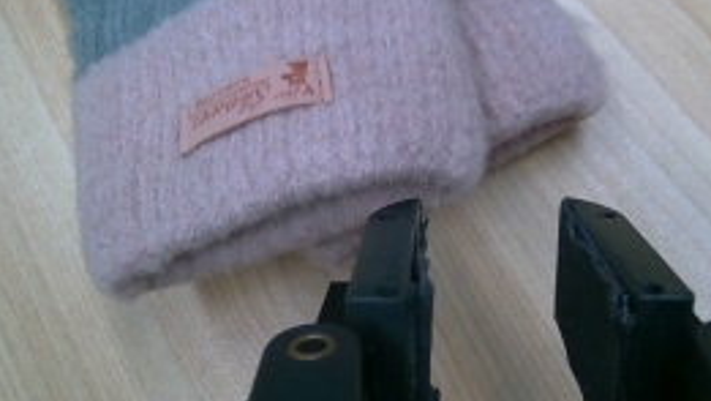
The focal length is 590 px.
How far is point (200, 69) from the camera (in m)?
0.118
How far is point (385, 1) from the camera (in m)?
0.120
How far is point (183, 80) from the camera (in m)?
0.118
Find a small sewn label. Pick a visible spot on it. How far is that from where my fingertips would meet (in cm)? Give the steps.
Where the fingertips would meet: pixel (487, 241), depth ≈ 11.2 cm
Small sewn label: pixel (287, 85), depth ≈ 11.2 cm
Ahead = object depth − fingertip depth = 11.2 − 11.2 = 0.0 cm
Right of the fingertips ≈ -3.8 cm
Down from the fingertips ≈ -2.9 cm
Distance = √(ahead² + right² + down²) = √(0.0² + (-3.8)² + (-2.9)²) = 4.8 cm
